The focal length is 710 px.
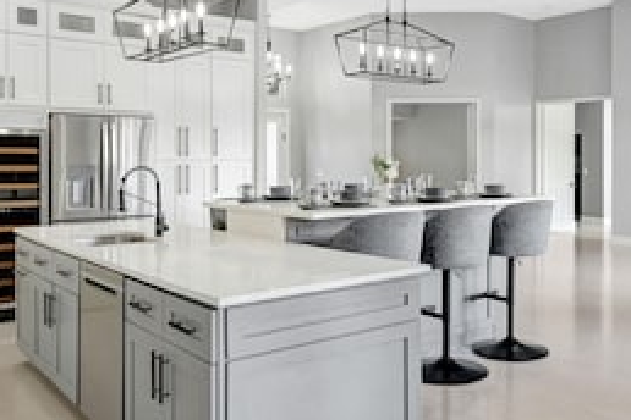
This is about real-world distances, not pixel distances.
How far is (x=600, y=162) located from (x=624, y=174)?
3795 millimetres

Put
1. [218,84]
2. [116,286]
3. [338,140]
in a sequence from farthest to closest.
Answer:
[338,140] → [218,84] → [116,286]

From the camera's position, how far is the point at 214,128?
6.94m

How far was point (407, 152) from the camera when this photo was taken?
527 inches

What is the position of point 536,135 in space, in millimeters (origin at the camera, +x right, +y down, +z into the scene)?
(3774, -1281, 11670)

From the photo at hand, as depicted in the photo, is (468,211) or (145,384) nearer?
(145,384)

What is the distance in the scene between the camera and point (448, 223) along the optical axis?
416 cm

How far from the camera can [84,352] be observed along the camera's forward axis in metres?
3.49

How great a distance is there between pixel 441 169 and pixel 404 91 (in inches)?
78.8

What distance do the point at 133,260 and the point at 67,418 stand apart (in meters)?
1.13

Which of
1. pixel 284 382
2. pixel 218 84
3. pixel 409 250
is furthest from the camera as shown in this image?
pixel 218 84

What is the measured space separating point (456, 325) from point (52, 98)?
3759mm

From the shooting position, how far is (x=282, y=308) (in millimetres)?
2505

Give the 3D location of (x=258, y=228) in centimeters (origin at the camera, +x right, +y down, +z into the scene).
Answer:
(-34, 10, 440)

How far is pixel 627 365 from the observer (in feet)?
14.6

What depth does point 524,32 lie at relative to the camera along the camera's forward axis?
11498 mm

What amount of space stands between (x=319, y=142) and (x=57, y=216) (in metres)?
6.58

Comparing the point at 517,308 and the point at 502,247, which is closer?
the point at 502,247

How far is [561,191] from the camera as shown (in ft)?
39.0

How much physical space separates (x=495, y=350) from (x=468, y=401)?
0.94 meters

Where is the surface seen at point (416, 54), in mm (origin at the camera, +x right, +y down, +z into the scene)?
(831, -1262, 5589)

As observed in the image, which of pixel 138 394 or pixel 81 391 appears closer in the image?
pixel 138 394

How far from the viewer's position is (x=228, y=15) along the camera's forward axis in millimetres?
7441
